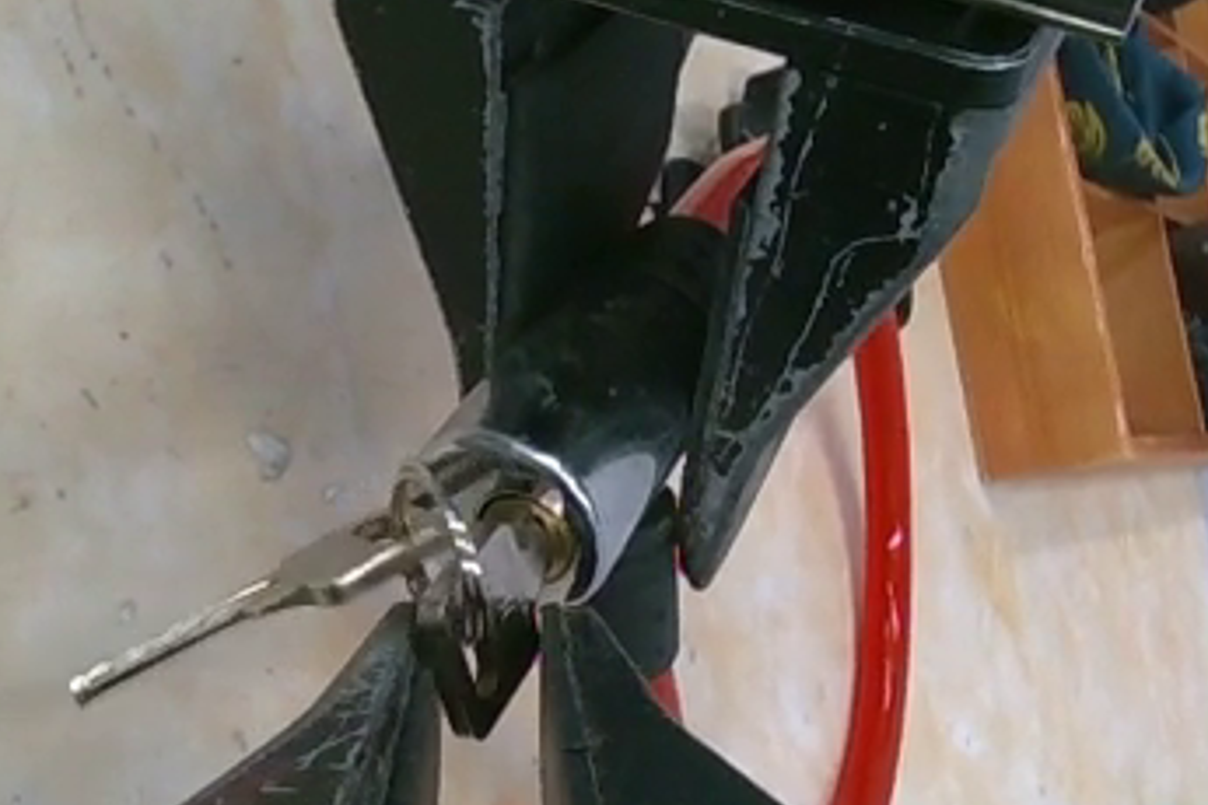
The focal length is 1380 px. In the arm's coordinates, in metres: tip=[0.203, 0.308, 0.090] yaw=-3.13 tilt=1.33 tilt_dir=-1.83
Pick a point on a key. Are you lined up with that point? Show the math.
Key: pixel (460, 656)
Where the gripper would land if lowered vertically: (100, 702)
Gap right in the picture ≈ -0.010 m (measured in the arm's xy plane; from this camera angle, the point appears right of the landing spot)
Gap up in the picture ≈ -0.004 m
Picture right, in the arm's axes = (cos(yaw), sin(yaw)) = (cos(-3.13), sin(-3.13)) = (-1.000, -0.012)
Picture up, in the arm's axes = (-sin(yaw), cos(yaw)) = (0.012, -1.000)
Move = gap right * picture right + gap up * picture up = -0.010 * (-1.000, -0.012) + (-0.004) * (0.012, -1.000) = (0.010, 0.004) m
Goal = tip + move = (0.203, 0.308) + (0.010, 0.004) = (0.213, 0.312) m
Length of the move = sqrt(0.010^2 + 0.004^2) = 0.011 m
Lined up (within 0.02 m)? 0.011 < 0.02, so yes
